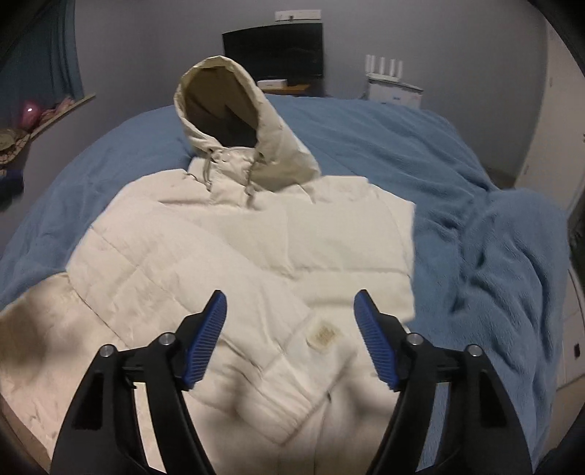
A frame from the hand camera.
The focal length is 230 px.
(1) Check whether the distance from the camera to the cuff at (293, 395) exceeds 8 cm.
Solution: yes
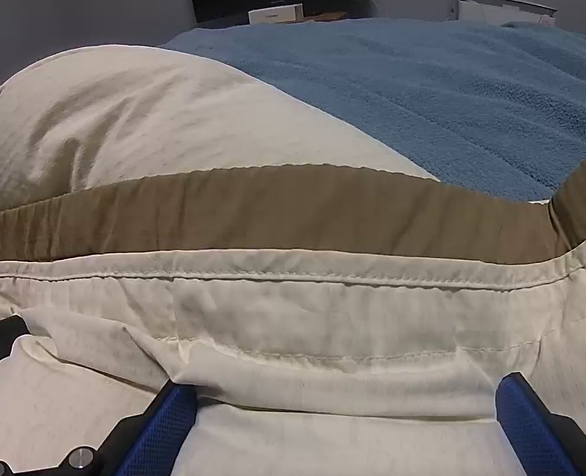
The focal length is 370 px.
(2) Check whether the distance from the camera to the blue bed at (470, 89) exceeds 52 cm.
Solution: no
